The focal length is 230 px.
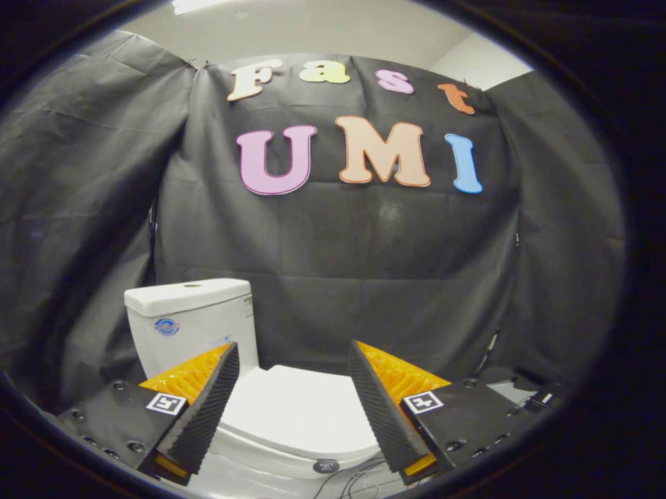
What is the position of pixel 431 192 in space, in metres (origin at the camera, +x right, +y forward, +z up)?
(0.367, 0.760, 0.240)

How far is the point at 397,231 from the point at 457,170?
1.341 feet

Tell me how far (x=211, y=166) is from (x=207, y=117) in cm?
30.5

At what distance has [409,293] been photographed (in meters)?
0.799

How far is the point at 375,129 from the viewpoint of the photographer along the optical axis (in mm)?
718

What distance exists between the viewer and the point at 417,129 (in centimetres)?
73.7

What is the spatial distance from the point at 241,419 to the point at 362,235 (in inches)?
27.39

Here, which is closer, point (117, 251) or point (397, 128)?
point (117, 251)

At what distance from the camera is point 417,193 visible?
29.78 inches

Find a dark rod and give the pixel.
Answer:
[487, 353]

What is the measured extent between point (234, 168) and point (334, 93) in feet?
1.753

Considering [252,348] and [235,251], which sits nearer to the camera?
[252,348]

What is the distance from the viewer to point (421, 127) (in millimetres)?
745

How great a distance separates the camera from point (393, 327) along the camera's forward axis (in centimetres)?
79.6

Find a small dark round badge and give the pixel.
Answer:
(326,466)

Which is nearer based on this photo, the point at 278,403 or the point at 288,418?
the point at 288,418

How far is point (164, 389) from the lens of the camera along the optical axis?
60 millimetres

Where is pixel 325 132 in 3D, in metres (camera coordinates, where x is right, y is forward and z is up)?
(-0.012, 0.712, 0.482)

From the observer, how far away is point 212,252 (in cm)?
74.1
